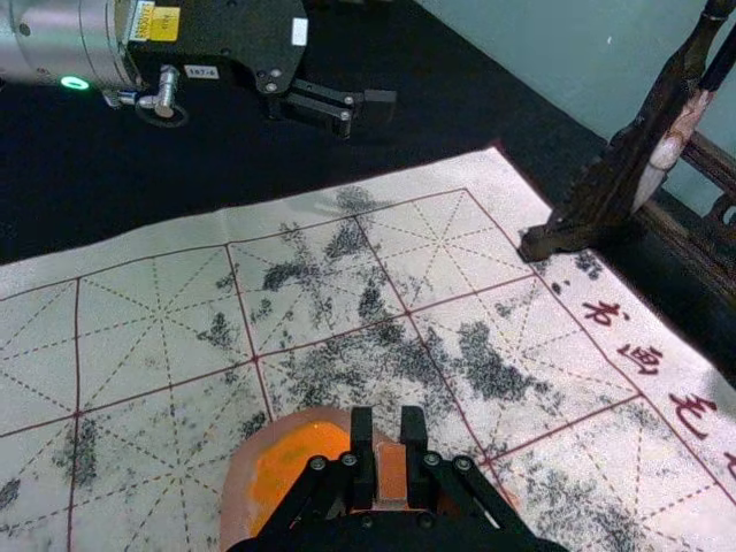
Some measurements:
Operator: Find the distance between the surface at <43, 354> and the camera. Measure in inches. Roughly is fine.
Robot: 10
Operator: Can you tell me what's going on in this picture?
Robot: A gripper is over an ink-smudged calligraphy practice sheet on a dark surface, with another robot arm and a dark carved stand holding a brush nearby.
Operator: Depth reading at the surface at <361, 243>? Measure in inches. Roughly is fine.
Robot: 13
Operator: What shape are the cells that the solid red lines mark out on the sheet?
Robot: Squares
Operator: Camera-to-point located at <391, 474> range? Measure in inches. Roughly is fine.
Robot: 5
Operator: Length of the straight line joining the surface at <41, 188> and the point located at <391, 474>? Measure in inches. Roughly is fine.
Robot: 15
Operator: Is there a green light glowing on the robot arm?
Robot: Yes, a small green light is lit on the arm's silver section.
